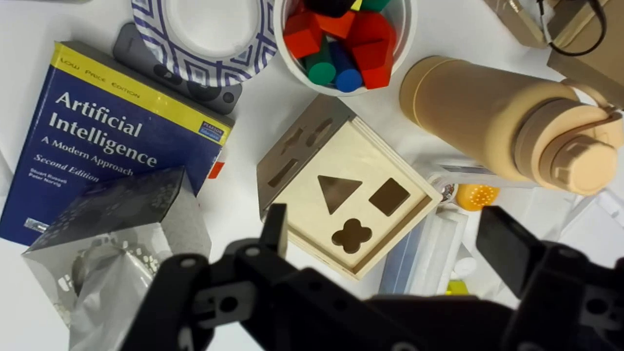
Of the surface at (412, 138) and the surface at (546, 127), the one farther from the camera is the surface at (412, 138).
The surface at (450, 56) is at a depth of four hundred seventy millimetres.
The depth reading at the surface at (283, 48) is three hundred seventy-two millimetres.
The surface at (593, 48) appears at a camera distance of four hundred four millimetres.
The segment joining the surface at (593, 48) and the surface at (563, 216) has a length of three hundred nine millimetres.
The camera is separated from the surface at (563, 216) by six hundred two millimetres.
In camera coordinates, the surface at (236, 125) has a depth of four hundred fifty-five millimetres.
